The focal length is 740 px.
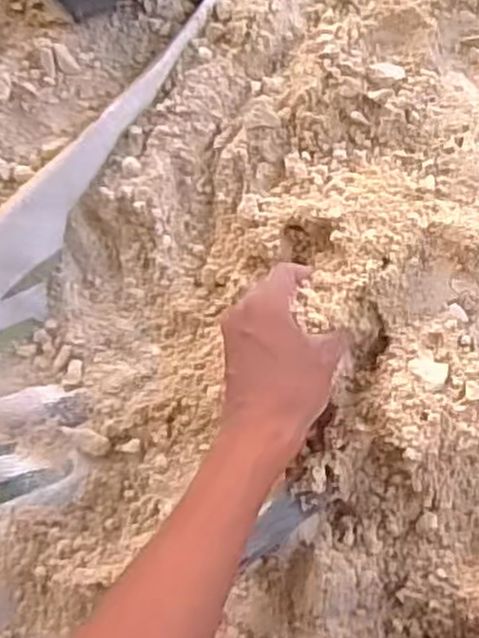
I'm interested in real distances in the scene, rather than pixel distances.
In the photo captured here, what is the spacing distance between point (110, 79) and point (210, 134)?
3.90 inches

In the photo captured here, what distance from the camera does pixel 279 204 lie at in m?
0.53

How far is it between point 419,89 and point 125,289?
265 mm

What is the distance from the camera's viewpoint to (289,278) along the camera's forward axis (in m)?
0.47

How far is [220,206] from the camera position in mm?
558

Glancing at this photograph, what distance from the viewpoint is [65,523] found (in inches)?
21.17

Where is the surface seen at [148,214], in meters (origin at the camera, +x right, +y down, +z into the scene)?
(-0.063, -0.078, 0.552)

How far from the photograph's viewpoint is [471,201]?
1.645ft

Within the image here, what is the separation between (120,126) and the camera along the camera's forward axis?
0.56m

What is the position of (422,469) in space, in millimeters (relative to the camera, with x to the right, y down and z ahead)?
(116, 94, 458)

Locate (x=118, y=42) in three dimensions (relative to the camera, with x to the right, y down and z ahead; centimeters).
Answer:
(-9.2, -21.8, 59.1)

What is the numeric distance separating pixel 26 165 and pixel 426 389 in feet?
1.15

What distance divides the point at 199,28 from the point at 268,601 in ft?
1.36

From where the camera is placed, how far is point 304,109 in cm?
53.4

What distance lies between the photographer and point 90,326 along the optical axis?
570mm

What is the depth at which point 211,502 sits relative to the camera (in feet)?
1.20
